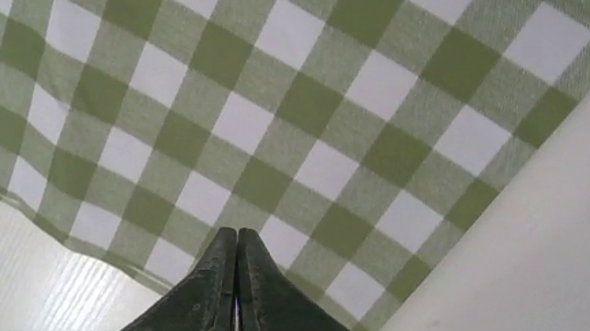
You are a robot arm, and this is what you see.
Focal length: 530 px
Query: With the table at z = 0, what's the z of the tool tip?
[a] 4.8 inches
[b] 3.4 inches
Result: [a] 4.8 inches
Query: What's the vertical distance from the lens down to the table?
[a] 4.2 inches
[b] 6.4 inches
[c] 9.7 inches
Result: [c] 9.7 inches
